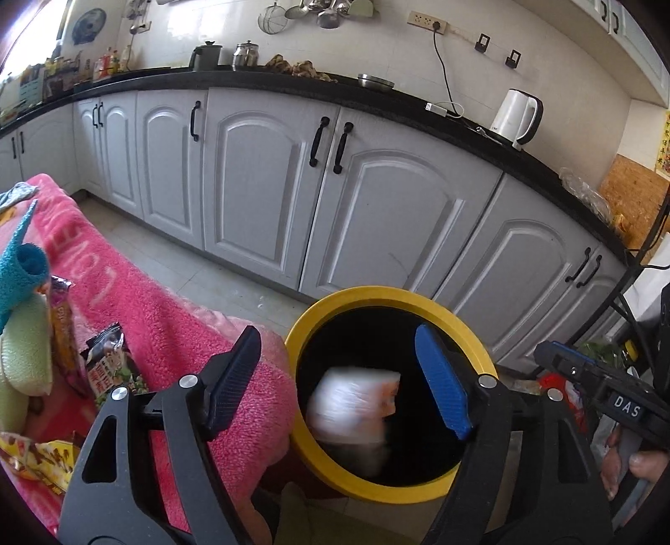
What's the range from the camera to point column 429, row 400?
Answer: 349 mm.
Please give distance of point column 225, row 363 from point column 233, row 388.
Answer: 10 mm.
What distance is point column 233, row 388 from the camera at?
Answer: 79 mm.
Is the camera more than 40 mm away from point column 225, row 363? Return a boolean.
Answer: True
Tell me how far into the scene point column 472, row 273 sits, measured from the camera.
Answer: 630 mm.
